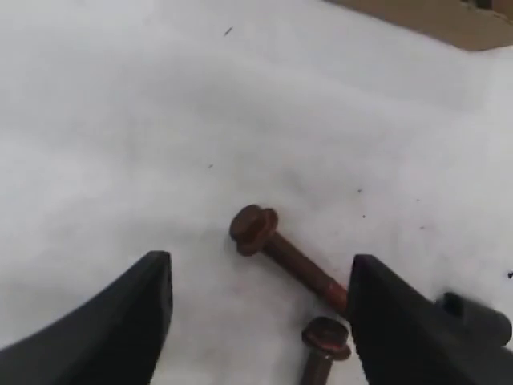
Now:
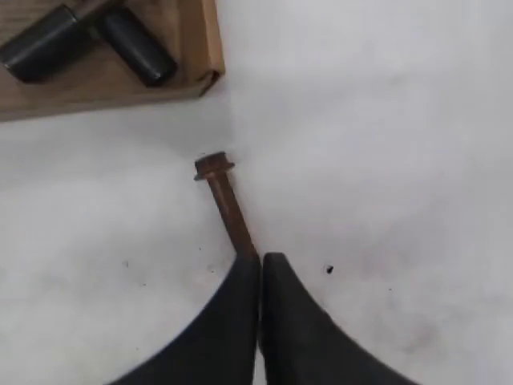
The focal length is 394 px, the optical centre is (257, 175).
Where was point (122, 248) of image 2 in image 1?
[359, 174]
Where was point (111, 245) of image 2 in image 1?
[351, 167]
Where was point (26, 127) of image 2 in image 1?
[324, 14]
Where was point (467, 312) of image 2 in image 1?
out of view
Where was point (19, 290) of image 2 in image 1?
[263, 176]
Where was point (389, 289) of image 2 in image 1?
out of view
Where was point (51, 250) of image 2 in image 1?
[302, 149]
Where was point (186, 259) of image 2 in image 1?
[406, 209]
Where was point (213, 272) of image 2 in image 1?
[423, 232]
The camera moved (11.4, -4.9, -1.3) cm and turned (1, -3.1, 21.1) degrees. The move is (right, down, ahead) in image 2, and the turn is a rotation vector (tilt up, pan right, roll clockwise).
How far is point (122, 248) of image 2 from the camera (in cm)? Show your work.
Same point in image 1: (359, 174)
Lens distortion: small
With the camera's turn undone = (359, 174) rotated by (-1, 3.1, -21.1) degrees = (375, 140)
Shift in x = 375 - 122 = 253 px
Pixels from centre = 375 - 257 = 118 px
Depth = (focal length * move right - pixels from centre * move ahead) / shift = (394 * 11.4 - 118 * (-1.3)) / 253 = (4491.6 - (-153.4)) / 253 = 4645 / 253 = 18.4 cm
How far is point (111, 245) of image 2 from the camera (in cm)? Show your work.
Same point in image 1: (351, 167)
Lens distortion: small
With the camera's turn undone = (351, 167) rotated by (-1, 3.1, -21.1) degrees = (365, 136)
Shift in x = 365 - 111 = 254 px
Pixels from centre = 365 - 257 = 108 px
Depth = (focal length * move right - pixels from centre * move ahead) / shift = (394 * 11.4 - 108 * (-1.3)) / 254 = (4491.6 - (-140.4)) / 254 = 4632 / 254 = 18.2 cm
